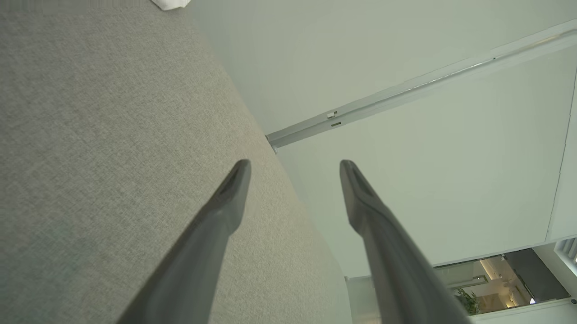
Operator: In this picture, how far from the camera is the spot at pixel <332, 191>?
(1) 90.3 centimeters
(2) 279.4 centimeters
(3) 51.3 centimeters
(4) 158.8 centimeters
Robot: 1
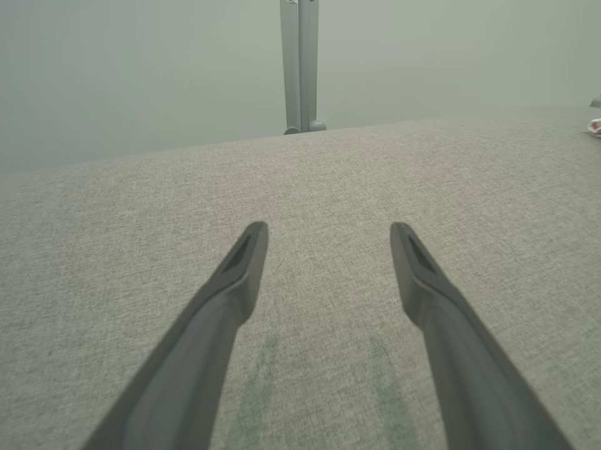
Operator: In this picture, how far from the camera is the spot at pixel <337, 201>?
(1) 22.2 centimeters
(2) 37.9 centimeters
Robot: 1
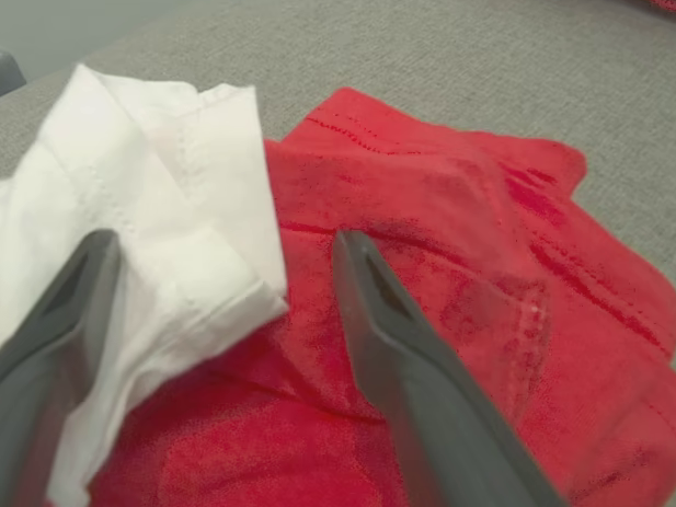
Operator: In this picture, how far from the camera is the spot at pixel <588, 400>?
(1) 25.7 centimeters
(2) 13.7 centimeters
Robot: 2
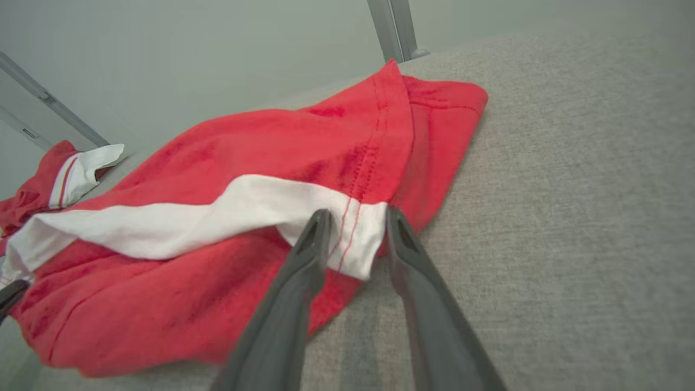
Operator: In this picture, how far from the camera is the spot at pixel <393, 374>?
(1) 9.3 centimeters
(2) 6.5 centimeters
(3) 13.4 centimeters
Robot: 1
